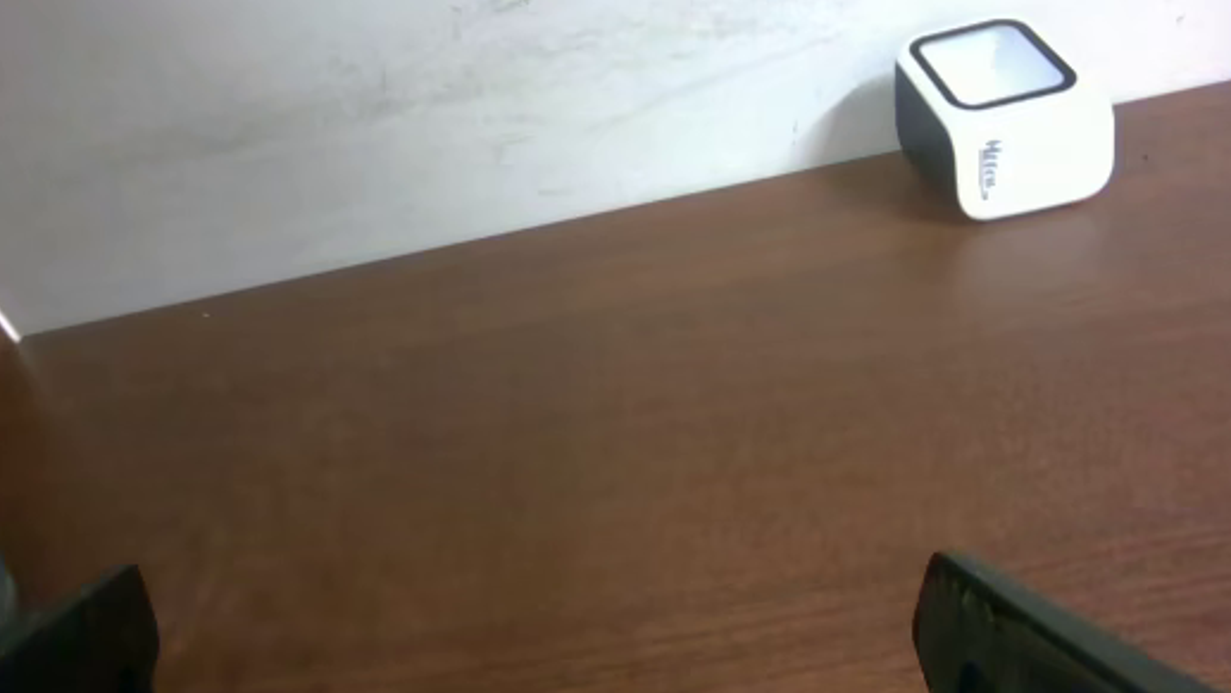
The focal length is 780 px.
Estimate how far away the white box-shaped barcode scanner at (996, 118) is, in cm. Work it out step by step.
Physical size: about 12.6 cm
Edges: (900, 140), (1104, 95)
Size in pixels = sqrt((1104 - 900)^2 + (140 - 95)^2) = 209 px
Depth = focal length * physical size / size in pixels = 780 * 12.6 / 209 = 47.0 cm
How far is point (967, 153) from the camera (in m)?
0.455
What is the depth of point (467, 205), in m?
0.634
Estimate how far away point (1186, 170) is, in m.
0.466
